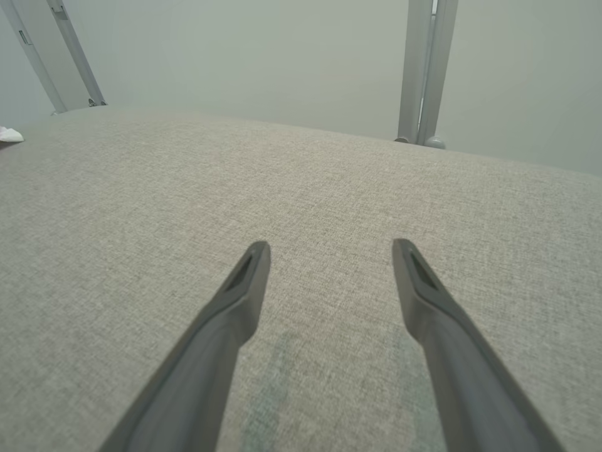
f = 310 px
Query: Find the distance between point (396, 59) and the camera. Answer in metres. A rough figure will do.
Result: 0.53 m
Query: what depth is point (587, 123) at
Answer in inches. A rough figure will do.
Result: 17 in
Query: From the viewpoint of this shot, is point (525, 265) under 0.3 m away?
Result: yep
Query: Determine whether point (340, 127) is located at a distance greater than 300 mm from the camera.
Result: yep
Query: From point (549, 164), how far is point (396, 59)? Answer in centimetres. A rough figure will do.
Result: 32 cm
